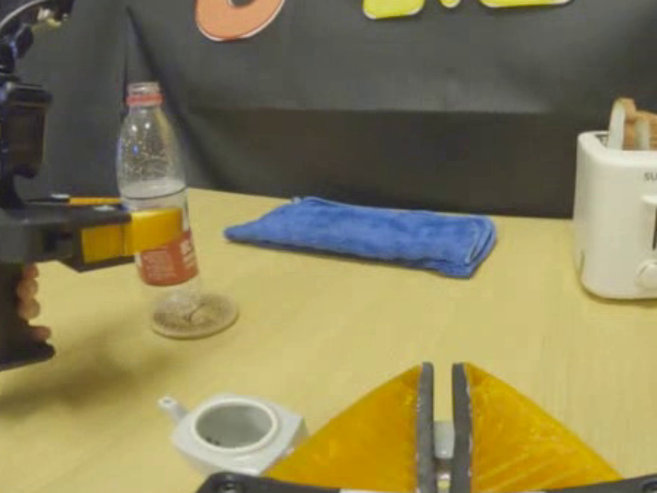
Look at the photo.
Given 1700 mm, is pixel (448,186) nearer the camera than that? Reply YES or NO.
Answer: YES
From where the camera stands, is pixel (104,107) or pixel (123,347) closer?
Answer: Looking at pixel (104,107) and pixel (123,347), what sits nearer the lens is pixel (123,347).
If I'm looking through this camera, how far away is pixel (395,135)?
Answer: Pixel (395,135) appears at a camera distance of 732 mm.
